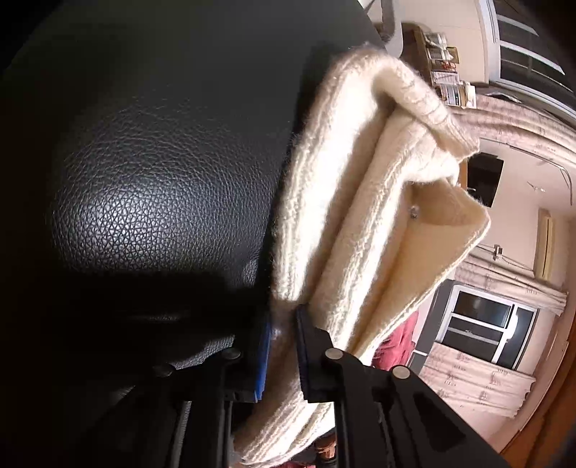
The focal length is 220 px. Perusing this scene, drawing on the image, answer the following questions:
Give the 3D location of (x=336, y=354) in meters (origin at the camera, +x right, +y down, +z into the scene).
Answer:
(0.020, 0.040, 0.076)

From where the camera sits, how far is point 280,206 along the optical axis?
0.100m

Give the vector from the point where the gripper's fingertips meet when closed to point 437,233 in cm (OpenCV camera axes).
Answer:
(14.0, -5.0, 3.5)

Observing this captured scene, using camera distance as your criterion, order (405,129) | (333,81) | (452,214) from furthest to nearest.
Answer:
(452,214) → (405,129) → (333,81)

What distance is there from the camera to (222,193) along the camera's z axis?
79mm

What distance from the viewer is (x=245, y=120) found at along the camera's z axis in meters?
0.075

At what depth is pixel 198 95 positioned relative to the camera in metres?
0.057

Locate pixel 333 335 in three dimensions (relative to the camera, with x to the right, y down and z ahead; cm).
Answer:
(2.6, 4.6, 11.1)

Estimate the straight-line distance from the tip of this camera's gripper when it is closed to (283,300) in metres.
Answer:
0.025

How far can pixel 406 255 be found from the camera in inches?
6.37

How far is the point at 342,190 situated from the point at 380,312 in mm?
85

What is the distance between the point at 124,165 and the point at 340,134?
0.100 metres

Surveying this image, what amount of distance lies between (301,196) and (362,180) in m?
0.055

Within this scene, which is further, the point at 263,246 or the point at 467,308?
the point at 467,308

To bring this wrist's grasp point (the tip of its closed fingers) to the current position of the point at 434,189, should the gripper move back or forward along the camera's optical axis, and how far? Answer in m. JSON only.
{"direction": "forward", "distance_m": 0.061}

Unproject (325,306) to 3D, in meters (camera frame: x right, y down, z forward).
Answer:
(0.022, 0.030, 0.113)

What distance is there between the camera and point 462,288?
1918 mm

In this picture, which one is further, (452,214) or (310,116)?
(452,214)

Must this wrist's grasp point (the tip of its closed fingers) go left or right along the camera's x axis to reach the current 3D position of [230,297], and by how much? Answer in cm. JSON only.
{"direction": "left", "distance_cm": 2.4}

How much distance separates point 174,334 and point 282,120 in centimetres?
10.3

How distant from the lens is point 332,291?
11.4 cm

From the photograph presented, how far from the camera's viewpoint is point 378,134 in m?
0.136

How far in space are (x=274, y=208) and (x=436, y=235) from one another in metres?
0.155

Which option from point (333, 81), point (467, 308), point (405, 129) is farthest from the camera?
point (467, 308)

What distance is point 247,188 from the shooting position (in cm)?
8.7

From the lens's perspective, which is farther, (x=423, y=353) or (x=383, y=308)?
(x=423, y=353)

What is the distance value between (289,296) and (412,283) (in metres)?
0.096
